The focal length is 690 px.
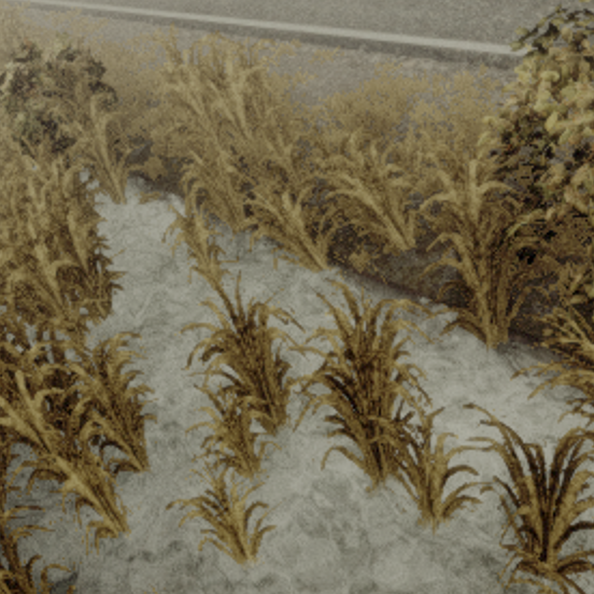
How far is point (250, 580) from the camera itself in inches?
214

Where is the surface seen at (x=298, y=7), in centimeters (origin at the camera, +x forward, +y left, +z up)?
(1226, 3, 520)

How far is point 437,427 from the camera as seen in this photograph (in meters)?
6.17

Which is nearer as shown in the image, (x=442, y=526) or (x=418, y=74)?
(x=442, y=526)

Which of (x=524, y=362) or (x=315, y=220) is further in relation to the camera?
(x=315, y=220)

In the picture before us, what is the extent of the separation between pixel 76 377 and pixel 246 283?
2.51 metres

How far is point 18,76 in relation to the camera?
31.0 ft

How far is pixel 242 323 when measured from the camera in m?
5.47

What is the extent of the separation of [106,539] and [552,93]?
5098mm

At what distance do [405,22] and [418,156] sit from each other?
12.7ft

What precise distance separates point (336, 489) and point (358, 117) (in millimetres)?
4894

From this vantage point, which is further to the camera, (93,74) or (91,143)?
(93,74)

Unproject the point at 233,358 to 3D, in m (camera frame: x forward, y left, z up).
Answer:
(5.50, 0.53, -0.47)

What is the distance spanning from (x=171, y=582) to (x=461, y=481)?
239 centimetres

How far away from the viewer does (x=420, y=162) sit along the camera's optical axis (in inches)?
327

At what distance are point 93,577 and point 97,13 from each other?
14053mm

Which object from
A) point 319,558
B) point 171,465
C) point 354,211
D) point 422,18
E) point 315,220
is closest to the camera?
point 319,558

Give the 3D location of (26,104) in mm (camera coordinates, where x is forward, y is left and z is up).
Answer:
(9529, 4015, 2885)

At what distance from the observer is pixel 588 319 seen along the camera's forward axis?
20.7ft

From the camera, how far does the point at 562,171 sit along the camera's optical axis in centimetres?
545

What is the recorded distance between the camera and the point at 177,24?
13.7 metres

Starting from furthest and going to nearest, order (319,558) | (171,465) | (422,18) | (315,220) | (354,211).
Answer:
1. (422,18)
2. (315,220)
3. (354,211)
4. (171,465)
5. (319,558)

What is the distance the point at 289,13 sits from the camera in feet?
40.0
